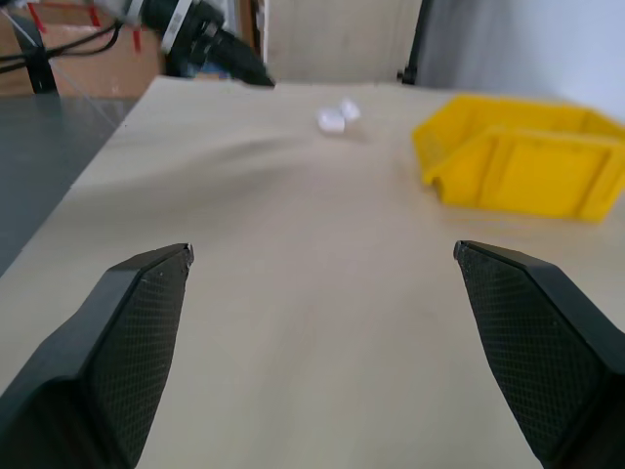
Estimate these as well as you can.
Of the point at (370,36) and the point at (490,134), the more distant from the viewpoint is the point at (370,36).
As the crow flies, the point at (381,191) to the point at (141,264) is 309mm.
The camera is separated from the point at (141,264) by 78mm.
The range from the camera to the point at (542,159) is 312mm.
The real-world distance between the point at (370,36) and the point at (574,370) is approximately 1086mm.
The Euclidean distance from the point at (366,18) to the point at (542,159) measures 820mm.
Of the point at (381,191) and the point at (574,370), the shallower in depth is the point at (574,370).
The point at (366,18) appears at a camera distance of 970mm.
